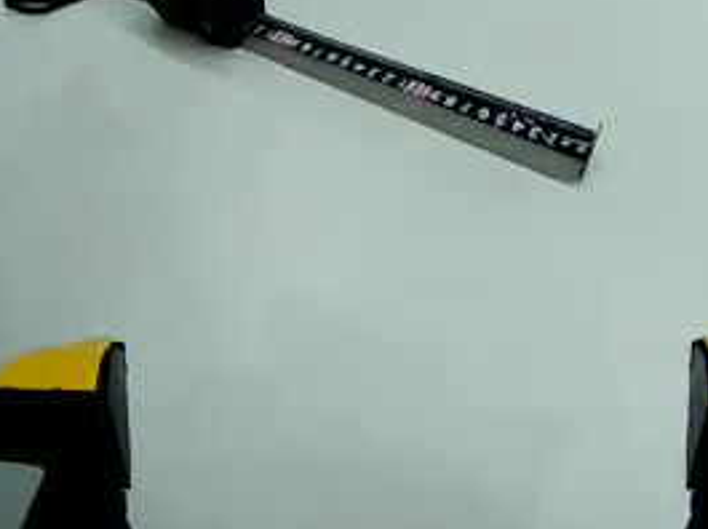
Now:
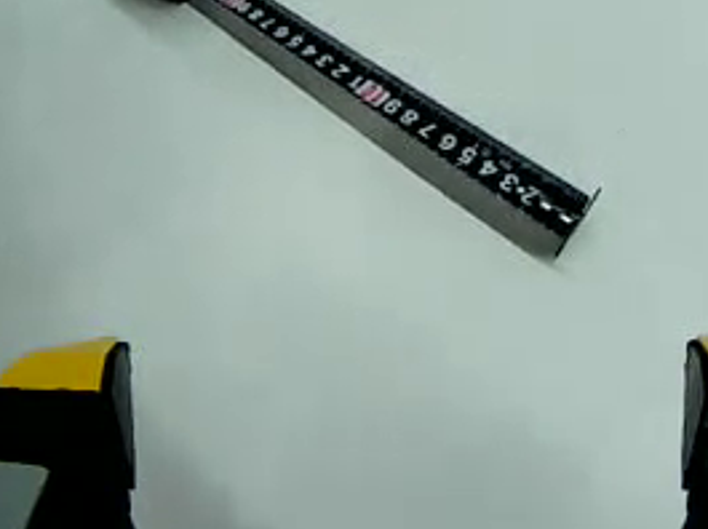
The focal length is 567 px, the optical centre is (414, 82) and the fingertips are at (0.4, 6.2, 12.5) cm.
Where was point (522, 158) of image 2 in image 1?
[540, 114]
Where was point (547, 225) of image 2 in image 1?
[570, 156]
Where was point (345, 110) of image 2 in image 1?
[403, 107]
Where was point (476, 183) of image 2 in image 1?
[512, 137]
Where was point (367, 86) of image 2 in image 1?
[412, 85]
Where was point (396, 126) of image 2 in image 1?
[444, 110]
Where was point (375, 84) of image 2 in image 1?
[418, 82]
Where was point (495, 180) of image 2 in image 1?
[525, 133]
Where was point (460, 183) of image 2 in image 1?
[500, 141]
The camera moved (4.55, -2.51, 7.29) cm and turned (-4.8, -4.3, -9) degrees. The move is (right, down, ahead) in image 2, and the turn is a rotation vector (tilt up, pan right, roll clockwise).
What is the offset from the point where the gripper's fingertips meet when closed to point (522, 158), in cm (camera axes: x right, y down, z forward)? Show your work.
Same point in image 1: (540, 114)
Lens distortion: small
Corrected for the turn = (540, 114) rotated by (4.8, 4.3, 9) degrees = (582, 90)
Parallax in y = 90 - 158 = -68 px
Pixels from centre = 90 - 82 = 8 px
Depth = (focal length × move down - pixels from centre × move ahead) / parallax = (567 × (-2.51) - 8 × 7.29) / (-68) = (-1423.17 - 58.32) / (-68) = -1481.49 / (-68) = 21.8 cm
Right of the camera = (x - centre x) × depth / focal length = (522 - 414) × 21.8 / 567 = 4.2 cm
Down from the camera = (y - centre y) × depth / focal length = (158 - 82) × 21.8 / 567 = 2.9 cm
From the fingertips = (right, down, depth) - fingertips = (4.2, 2.9, 21.8) - (0.4, 6.2, 12.5) = (3.8, -3.3, 9.3) cm
Would the fingertips close on that exact spot? no
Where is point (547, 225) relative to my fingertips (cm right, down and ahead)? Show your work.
Same point in image 1: (570, 156)
Lens distortion: small
Corrected for the turn = (570, 156) rotated by (4.8, 4.3, 9) degrees = (605, 137)
Parallax in y = 137 - 225 = -88 px
Pixels from centre = 137 - 82 = 55 px
Depth = (focal length × move down - pixels from centre × move ahead) / parallax = (567 × (-2.51) - 55 × 7.29) / (-88) = (-1423.17 - 400.95) / (-88) = -1824.12 / (-88) = 20.7 cm
Right of the camera ≈ 5.1 cm
Down from the camera ≈ 5.5 cm
From the fingertips = (right, down, depth) - fingertips = (5.1, 5.5, 20.7) - (0.4, 6.2, 12.5) = (4.7, -0.7, 8.2) cm
Would the fingertips close on that exact spot? no
